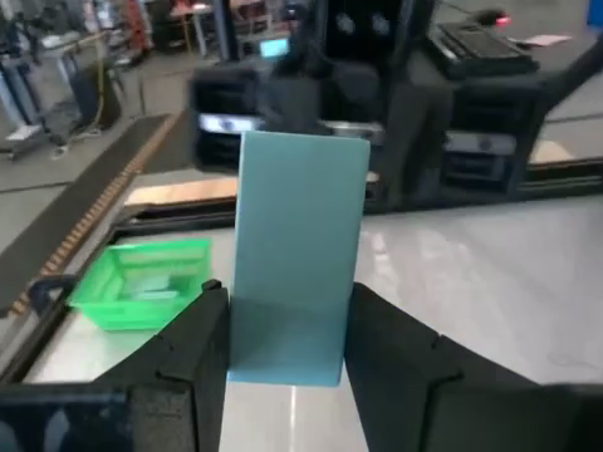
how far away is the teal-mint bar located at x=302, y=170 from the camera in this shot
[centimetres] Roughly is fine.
9 centimetres.

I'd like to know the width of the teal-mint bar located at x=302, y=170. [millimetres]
28 millimetres.

